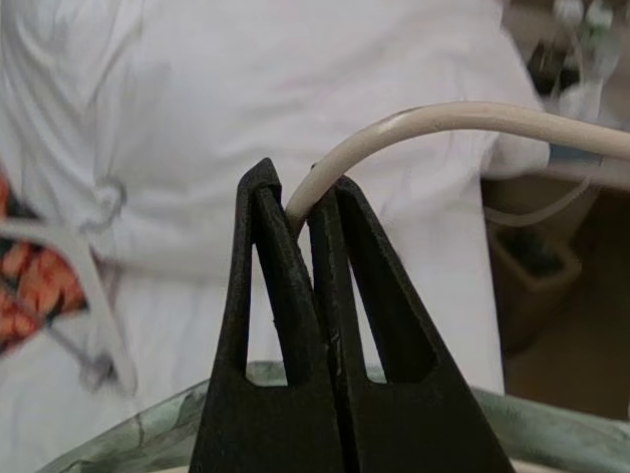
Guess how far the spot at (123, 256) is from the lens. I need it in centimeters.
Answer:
I'd estimate 96 centimeters.
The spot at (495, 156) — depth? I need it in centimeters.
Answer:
It's 119 centimeters away.
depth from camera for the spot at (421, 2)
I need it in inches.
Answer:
Estimated at 41 inches.
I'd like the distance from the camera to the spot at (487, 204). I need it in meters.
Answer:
1.54 meters or so.
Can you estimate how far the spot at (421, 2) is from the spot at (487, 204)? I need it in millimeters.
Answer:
It comes to 630 millimeters.
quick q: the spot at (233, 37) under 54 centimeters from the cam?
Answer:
no
